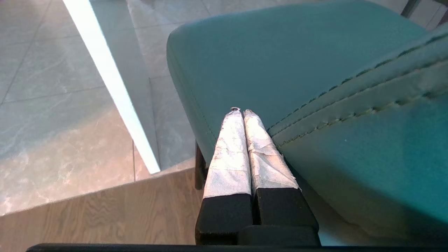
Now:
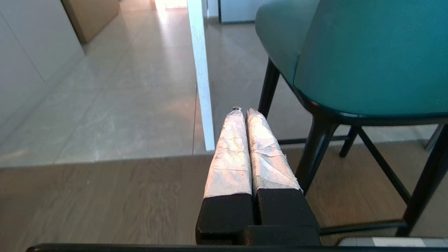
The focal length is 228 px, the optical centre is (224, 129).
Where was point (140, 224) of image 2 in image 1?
out of view
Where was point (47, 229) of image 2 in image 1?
out of view
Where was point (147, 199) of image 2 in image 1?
out of view
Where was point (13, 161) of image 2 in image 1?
out of view
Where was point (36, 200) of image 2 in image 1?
out of view
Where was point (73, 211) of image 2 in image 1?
out of view
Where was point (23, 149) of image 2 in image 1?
out of view
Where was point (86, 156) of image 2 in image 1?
out of view
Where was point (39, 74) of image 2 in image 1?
out of view
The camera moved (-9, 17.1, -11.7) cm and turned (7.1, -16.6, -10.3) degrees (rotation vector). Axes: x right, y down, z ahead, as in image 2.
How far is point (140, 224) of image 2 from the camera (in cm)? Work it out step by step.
Match in image 1: out of view, so can't triangulate
Depth: about 77.5 cm
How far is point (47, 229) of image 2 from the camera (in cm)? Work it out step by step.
Match in image 1: out of view, so can't triangulate
Depth: about 77.2 cm
